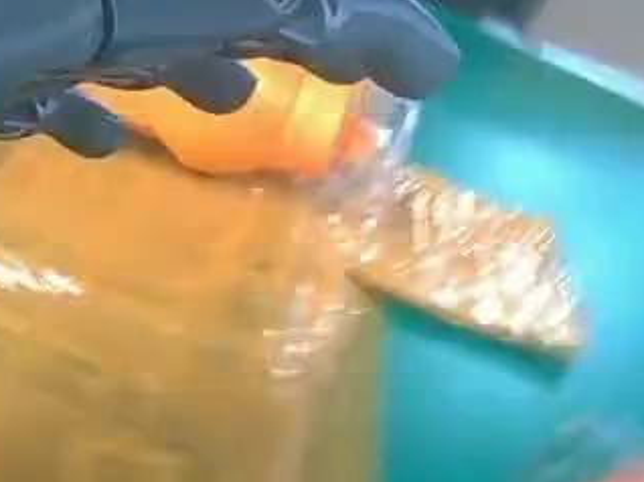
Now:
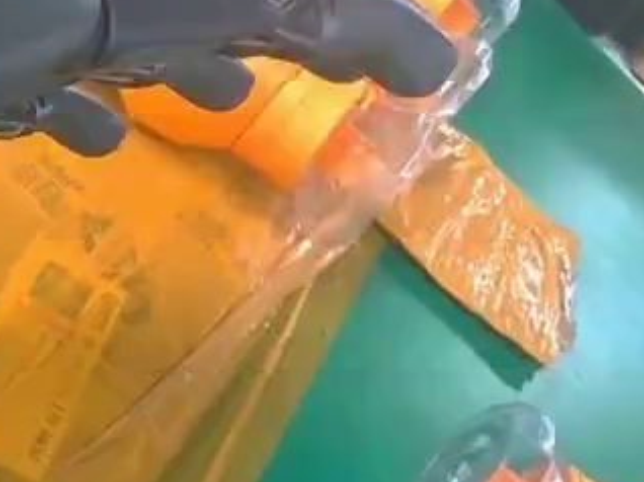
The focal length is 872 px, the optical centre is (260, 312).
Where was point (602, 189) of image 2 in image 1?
[544, 158]
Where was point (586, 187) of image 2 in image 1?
[530, 162]
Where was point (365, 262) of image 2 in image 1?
[371, 327]
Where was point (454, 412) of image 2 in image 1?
[516, 442]
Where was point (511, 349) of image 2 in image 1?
[532, 356]
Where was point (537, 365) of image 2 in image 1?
[563, 361]
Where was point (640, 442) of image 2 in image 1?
out of view
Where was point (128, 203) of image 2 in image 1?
[139, 367]
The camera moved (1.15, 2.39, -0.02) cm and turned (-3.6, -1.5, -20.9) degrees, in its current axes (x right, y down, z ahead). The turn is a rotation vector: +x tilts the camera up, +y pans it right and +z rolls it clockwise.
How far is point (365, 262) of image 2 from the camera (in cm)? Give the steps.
Match in image 1: (371, 327)
Lens distortion: small
Corrected for the turn = (371, 327) rotated by (3.6, 1.5, 20.9) degrees = (391, 316)
Disparity in y = 316 − 262 = 54 px
Pixels from centre = 316 − 312 = 4 px
Depth = (focal length × move down − pixels from centre × move ahead) / disparity = (872 × 2.39 − 4 × (-0.02)) / 54 = (2084.08 − (-0.08)) / 54 = 2084.16 / 54 = 38.6 cm
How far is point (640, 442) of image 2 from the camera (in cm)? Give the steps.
Match in image 1: out of view, so can't triangulate
Depth by eye ≈ 43.4 cm
